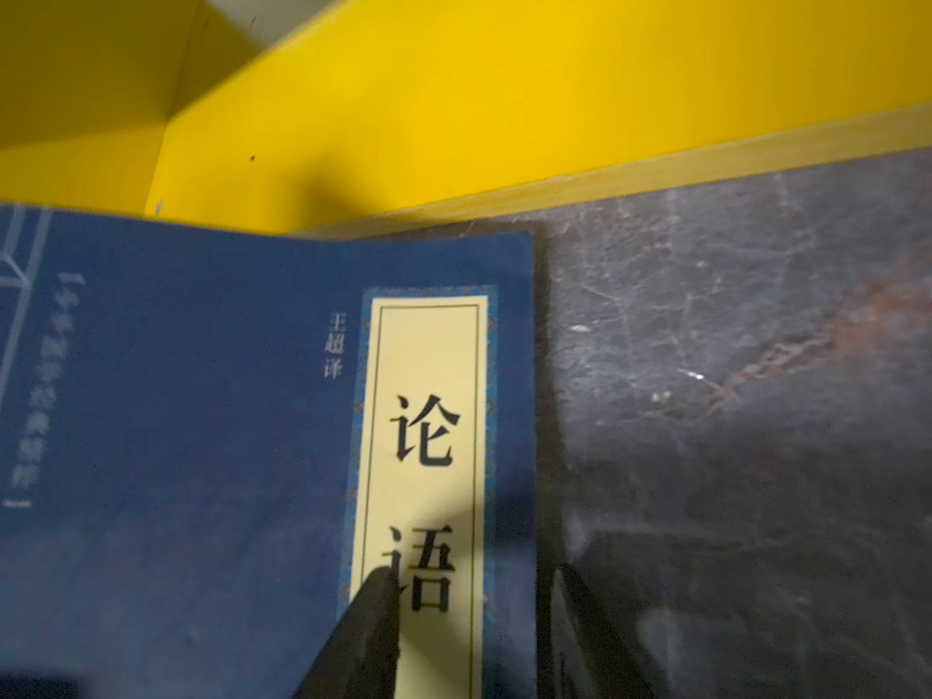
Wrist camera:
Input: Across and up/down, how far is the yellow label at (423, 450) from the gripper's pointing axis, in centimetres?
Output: The gripper should go 1.1cm to the left and 2.1cm up.
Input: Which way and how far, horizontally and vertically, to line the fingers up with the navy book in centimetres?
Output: About 5.7cm to the left and 2.4cm up.
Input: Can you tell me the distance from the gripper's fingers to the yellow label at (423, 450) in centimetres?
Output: It's 3.1cm.
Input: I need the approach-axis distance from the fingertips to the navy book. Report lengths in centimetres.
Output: 2.8cm ahead.
